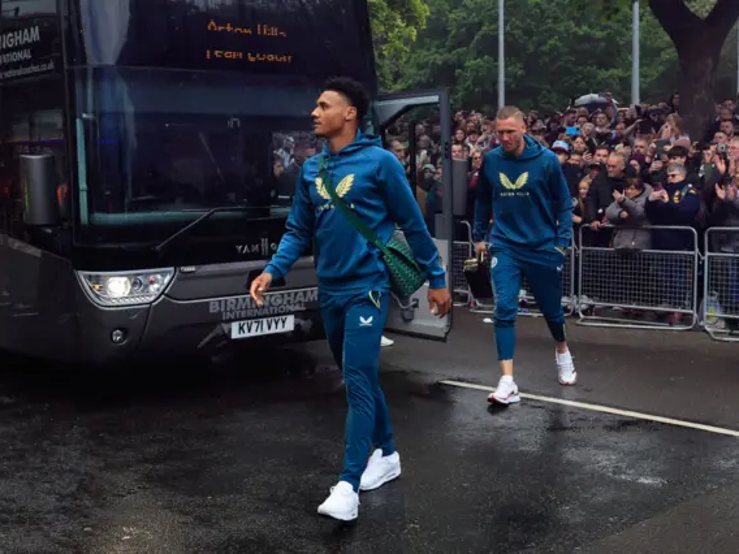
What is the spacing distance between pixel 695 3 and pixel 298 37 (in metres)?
41.5

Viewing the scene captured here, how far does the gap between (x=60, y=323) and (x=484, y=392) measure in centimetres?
309

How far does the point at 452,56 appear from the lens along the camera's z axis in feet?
158

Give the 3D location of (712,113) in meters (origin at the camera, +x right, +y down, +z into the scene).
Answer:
(5.53, -2.63, 16.79)

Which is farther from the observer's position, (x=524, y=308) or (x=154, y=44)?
(x=524, y=308)

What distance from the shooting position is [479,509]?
5.02 meters

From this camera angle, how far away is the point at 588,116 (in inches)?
726

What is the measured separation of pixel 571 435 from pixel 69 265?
350 cm

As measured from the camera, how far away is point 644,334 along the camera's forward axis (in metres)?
10.2

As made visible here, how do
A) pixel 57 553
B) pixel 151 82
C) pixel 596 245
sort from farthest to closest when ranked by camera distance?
1. pixel 596 245
2. pixel 151 82
3. pixel 57 553

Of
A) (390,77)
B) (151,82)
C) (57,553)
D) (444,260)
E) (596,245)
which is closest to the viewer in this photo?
(57,553)

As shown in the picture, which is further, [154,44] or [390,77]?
[390,77]

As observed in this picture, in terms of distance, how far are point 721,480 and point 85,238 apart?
421cm

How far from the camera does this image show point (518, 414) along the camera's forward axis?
695 centimetres

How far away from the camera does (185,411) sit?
23.6 feet

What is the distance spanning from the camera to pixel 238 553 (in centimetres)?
449

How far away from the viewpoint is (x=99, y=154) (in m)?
6.81

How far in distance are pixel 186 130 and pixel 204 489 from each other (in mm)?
2803

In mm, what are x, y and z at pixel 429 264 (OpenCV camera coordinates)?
(295, -60, 5069)

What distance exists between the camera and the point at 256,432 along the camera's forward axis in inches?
259

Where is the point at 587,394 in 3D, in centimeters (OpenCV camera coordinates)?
(159, 86, 757)

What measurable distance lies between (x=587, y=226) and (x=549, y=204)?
12.6ft
